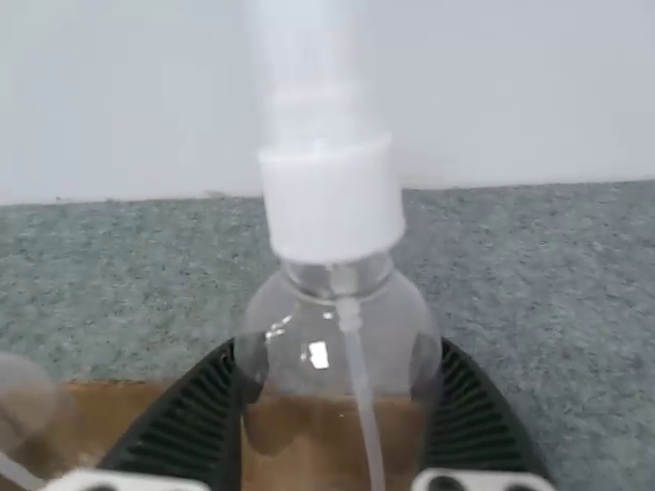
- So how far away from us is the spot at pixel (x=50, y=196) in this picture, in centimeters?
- Close to 36.1 centimeters.
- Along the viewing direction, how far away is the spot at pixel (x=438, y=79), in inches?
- Its depth is about 11.9 inches.
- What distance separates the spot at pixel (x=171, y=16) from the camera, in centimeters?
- Its depth is about 26.9 centimeters.
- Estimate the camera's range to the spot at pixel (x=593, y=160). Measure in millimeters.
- Depth: 342 millimeters.
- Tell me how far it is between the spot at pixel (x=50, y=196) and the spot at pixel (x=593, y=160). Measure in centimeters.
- Just about 40.7 centimeters.
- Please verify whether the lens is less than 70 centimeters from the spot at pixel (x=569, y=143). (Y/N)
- Y
